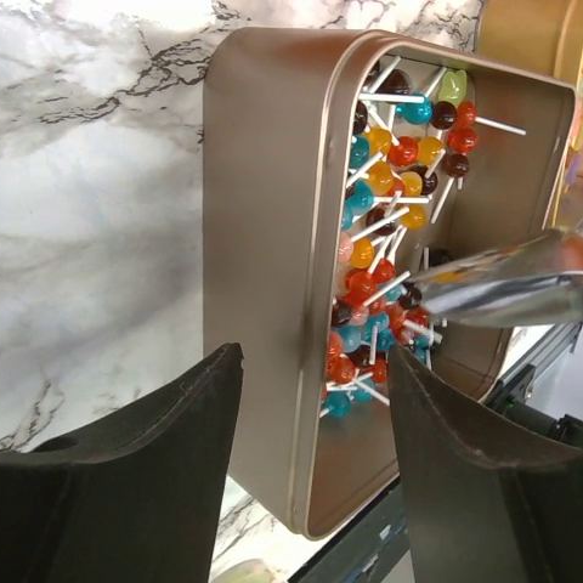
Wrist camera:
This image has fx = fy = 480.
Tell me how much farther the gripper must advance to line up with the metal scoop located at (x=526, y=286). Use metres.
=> 0.053
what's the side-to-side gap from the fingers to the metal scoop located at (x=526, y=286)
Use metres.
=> right 0.089
